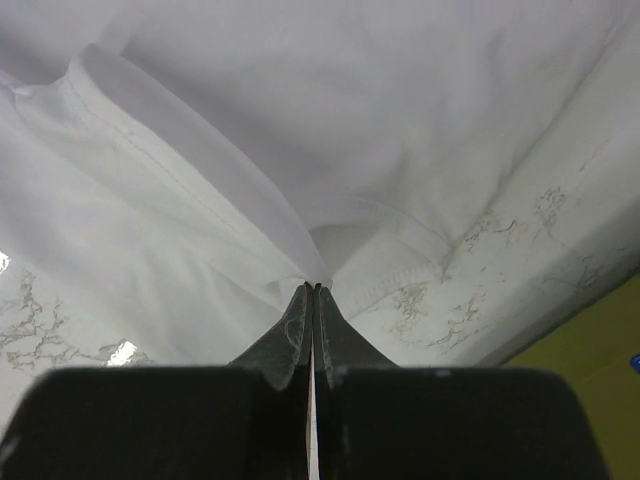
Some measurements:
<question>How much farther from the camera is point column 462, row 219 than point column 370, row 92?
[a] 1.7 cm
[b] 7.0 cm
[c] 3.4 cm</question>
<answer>c</answer>
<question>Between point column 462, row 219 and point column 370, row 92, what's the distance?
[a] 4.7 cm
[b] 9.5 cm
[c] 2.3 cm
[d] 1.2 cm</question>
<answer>b</answer>
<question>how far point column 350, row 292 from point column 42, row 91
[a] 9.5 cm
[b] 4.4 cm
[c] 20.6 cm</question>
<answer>c</answer>
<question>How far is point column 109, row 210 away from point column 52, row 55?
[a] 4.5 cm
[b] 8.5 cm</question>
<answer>b</answer>
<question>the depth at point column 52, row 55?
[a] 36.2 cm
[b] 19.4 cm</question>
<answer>b</answer>
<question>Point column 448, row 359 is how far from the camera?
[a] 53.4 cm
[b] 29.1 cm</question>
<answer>b</answer>
